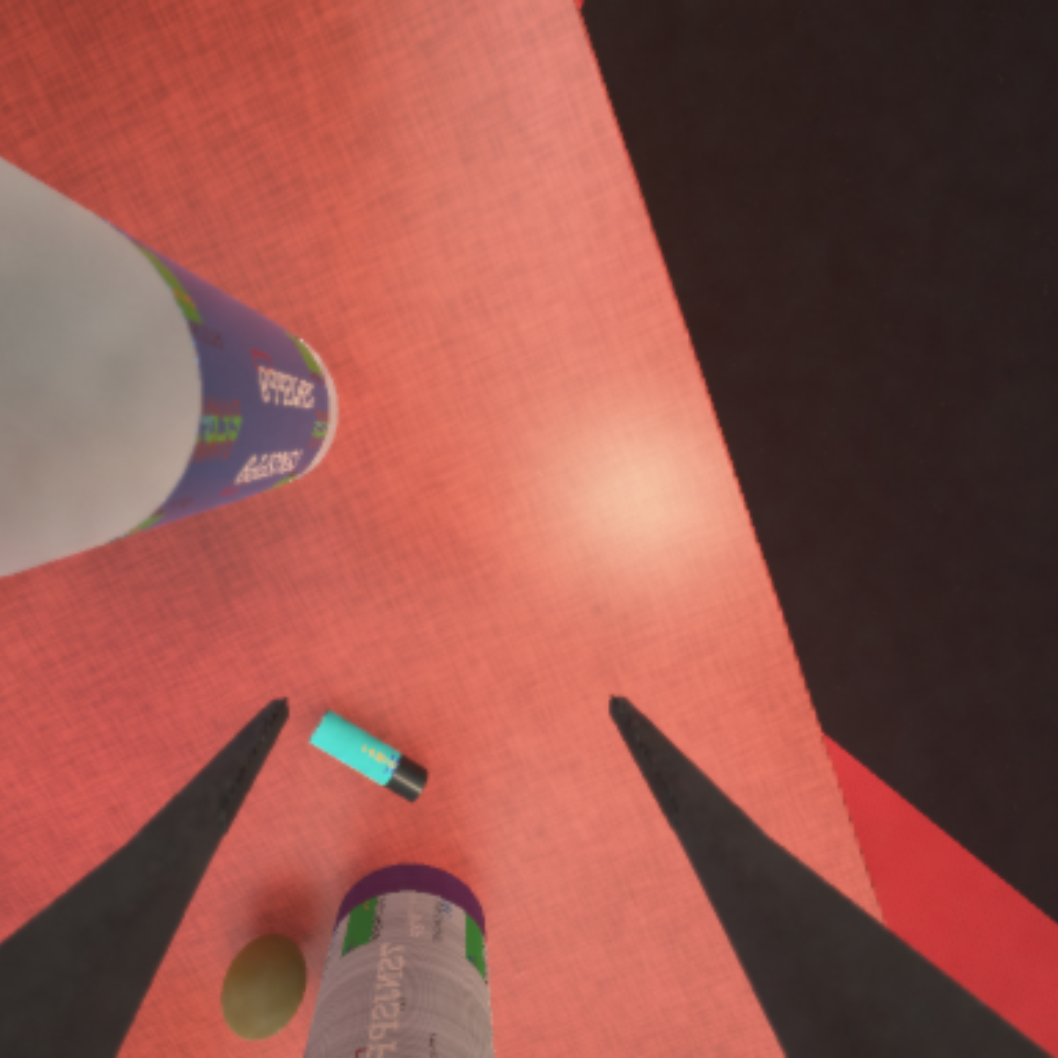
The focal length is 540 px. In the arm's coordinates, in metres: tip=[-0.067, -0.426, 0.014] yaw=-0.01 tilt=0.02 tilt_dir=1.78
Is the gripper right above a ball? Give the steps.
Ball: at (263, 987)
Going straight down, the gripper lands at: (450, 603)
Gap right in the picture ≈ -0.075 m
Gap up in the picture ≈ -0.152 m
Picture right, in the arm's axes = (cos(yaw), sin(yaw)) = (cos(-0.01), sin(-0.01)) = (1.000, -0.010)
Picture up, in the arm's axes = (-sin(yaw), cos(yaw)) = (0.010, 1.000)
Move = gap right · picture right + gap up · picture up = -0.075 · (1.000, -0.010) + (-0.152) · (0.010, 1.000) = (-0.077, -0.151) m
Target = tip + move = (-0.067, -0.426) + (-0.077, -0.151) = (-0.144, -0.577) m
Length of the move = √((-0.077)² + (-0.151)²) = 0.169 m
Lined up (within 0.02 m)? 0.169 ≥ 0.02, so no
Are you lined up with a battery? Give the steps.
Battery: at (370, 756)
Going straight down, the gripper lands at: (450, 603)
Gap right in the picture ≈ -0.032 m
Gap up in the picture ≈ -0.059 m
Picture right, in the arm's axes = (cos(yaw), sin(yaw)) = (cos(-0.01), sin(-0.01)) = (1.000, -0.010)
Picture up, in the arm's axes = (-sin(yaw), cos(yaw)) = (0.010, 1.000)
Move = gap right · picture right + gap up · picture up = -0.032 · (1.000, -0.010) + (-0.059) · (0.010, 1.000) = (-0.033, -0.059) m
Target = tip + move = (-0.067, -0.426) + (-0.033, -0.059) = (-0.100, -0.485) m
Length of the move = √((-0.033)² + (-0.059)²) = 0.068 m
Lined up (within 0.02 m)? 0.068 ≥ 0.02, so no
